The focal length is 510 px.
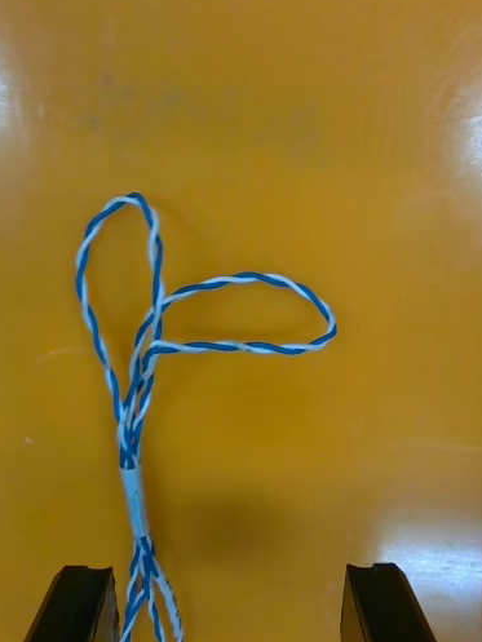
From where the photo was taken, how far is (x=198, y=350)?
118 mm

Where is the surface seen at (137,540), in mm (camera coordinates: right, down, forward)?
(-27, 57, 129)

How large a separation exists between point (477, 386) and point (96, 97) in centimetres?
10.7

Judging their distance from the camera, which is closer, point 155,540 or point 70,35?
point 70,35

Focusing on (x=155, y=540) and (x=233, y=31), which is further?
(x=155, y=540)

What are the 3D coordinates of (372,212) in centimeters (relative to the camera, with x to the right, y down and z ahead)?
(2.8, -2.3, 11.1)

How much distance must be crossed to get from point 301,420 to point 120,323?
49 mm

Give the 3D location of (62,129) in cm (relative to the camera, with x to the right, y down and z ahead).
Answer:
(-3.7, -4.0, 10.6)

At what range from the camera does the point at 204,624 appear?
0.460 feet

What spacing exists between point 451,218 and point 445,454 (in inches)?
2.26

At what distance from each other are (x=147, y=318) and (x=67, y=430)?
0.117ft

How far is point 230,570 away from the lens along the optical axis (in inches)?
5.32

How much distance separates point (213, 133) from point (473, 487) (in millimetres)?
107

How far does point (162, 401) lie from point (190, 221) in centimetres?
4.3

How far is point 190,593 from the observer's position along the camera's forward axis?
13.7 centimetres

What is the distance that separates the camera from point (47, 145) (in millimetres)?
106

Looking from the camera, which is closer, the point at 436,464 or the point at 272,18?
the point at 272,18

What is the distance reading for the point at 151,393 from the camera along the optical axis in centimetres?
12.1

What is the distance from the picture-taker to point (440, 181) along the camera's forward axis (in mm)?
109

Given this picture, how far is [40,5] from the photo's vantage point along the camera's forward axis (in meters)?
0.100

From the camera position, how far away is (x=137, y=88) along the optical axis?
0.340 feet
